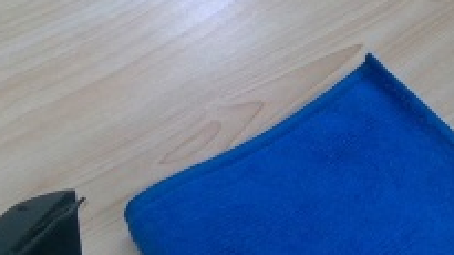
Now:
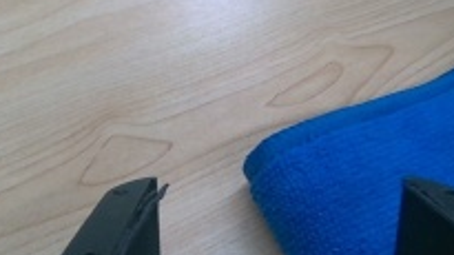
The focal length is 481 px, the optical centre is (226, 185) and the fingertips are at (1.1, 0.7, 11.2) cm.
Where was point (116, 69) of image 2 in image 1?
[47, 150]
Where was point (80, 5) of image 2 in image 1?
[22, 102]
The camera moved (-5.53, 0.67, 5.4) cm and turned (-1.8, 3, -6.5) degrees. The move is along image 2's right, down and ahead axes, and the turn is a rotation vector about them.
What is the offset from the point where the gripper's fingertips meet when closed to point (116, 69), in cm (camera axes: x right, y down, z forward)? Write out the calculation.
Match in image 1: (47, 150)
Lens distortion: small
With the camera's turn undone = (47, 150) rotated by (1.8, -3, 6.5) degrees = (23, 112)
Shift in x = 23 - 116 = -93 px
Pixels from centre = 23 - 226 = -203 px
Depth = (focal length · move right - pixels from centre · move ahead) / shift = (481 · (-5.53) - (-203) · 5.4) / (-93) = (-2659.93 - (-1096.2)) / (-93) = -1563.73 / (-93) = 16.8 cm
Right of the camera = (x - centre x) · depth / focal length = (116 - 226) · 16.8 / 481 = -3.8 cm
Down from the camera = (y - centre y) · depth / focal length = (69 - 185) · 16.8 / 481 = -4.1 cm
From the fingertips = (right, down, depth) - fingertips = (-3.8, -4.1, 16.8) - (1.1, 0.7, 11.2) = (-4.9, -4.8, 5.6) cm
Between the fingers? no
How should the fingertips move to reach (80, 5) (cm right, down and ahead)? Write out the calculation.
Match in image 1: (22, 102)
Lens distortion: small
With the camera's turn undone = (22, 102) rotated by (1.8, -3, 6.5) degrees = (2, 59)
Shift in x = 2 - 80 = -78 px
Pixels from centre = 2 - 226 = -224 px
Depth = (focal length · move right - pixels from centre · move ahead) / shift = (481 · (-5.53) - (-224) · 5.4) / (-78) = (-2659.93 - (-1209.6)) / (-78) = -1450.33 / (-78) = 18.6 cm
Right of the camera = (x - centre x) · depth / focal length = (80 - 226) · 18.6 / 481 = -5.6 cm
Down from the camera = (y - centre y) · depth / focal length = (5 - 185) · 18.6 / 481 = -7.0 cm
From the fingertips = (right, down, depth) - fingertips = (-5.6, -7.0, 18.6) - (1.1, 0.7, 11.2) = (-6.7, -7.7, 7.4) cm
Between the fingers? no
